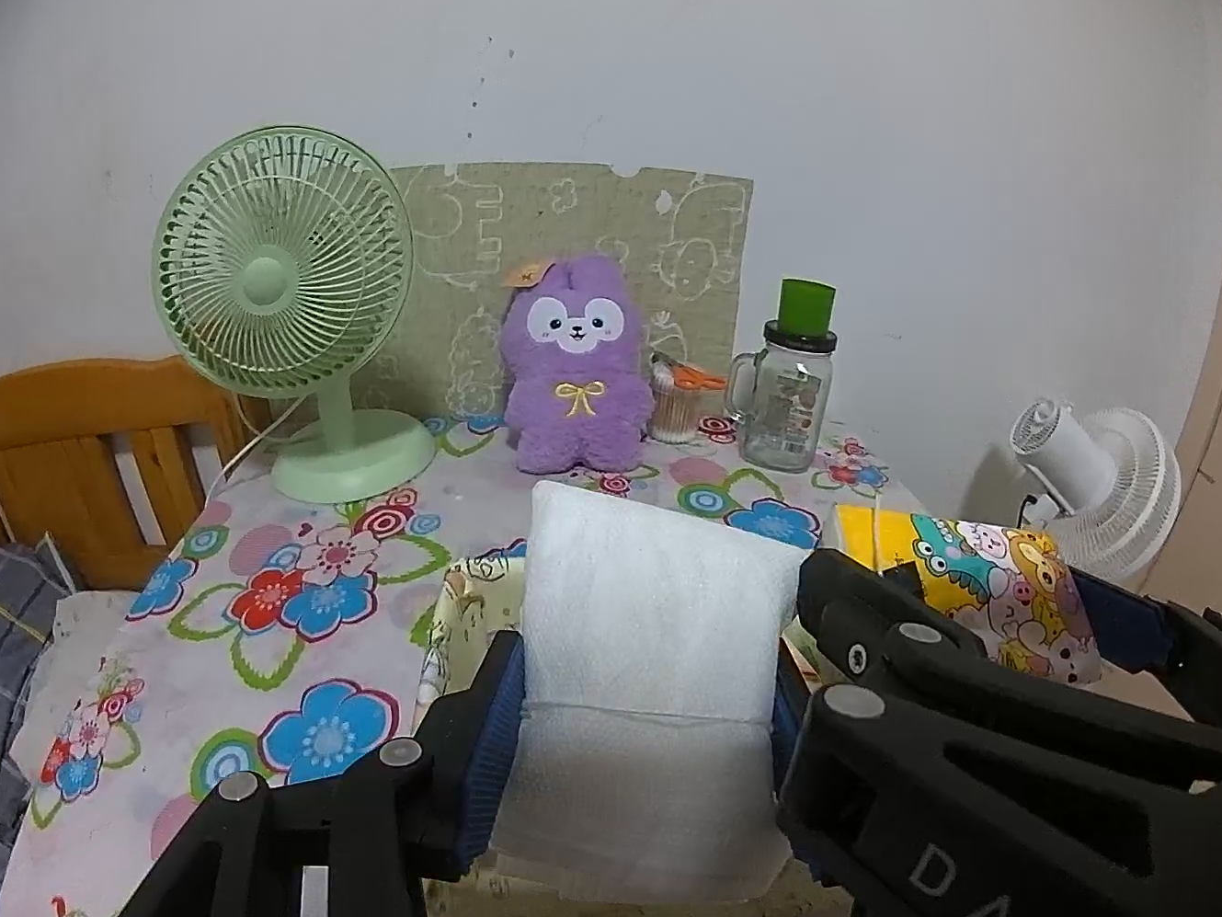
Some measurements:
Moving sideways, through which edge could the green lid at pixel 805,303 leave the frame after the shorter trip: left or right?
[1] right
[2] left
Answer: 1
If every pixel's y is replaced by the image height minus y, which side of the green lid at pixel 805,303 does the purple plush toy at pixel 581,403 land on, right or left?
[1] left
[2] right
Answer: 1
